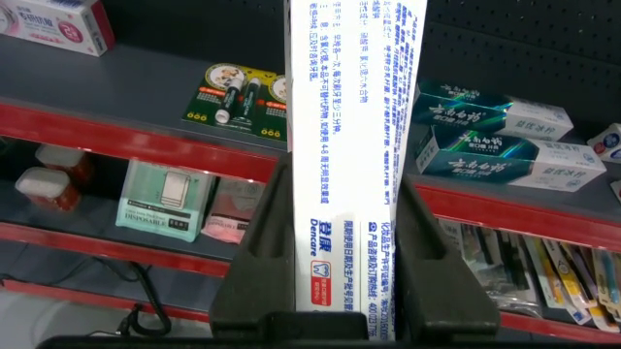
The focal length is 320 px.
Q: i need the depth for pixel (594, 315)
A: 729 mm
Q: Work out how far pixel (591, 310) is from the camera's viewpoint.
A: 732 mm
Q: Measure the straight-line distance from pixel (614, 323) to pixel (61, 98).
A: 1129 mm
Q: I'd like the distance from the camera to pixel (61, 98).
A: 364 mm
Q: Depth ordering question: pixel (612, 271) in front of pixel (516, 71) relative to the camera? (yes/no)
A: no
